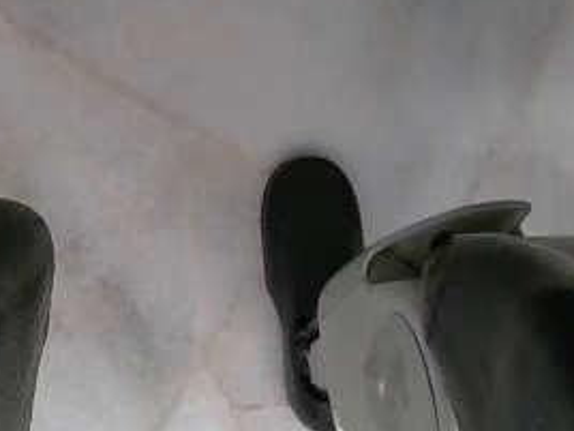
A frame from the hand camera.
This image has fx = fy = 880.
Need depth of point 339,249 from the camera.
About 61.7 centimeters
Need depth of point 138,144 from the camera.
About 61.7 centimeters
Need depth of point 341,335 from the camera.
About 36.6 centimeters
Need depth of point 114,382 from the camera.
About 63.6 centimeters
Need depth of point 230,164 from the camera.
About 62.6 centimeters
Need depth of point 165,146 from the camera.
About 62.0 centimeters
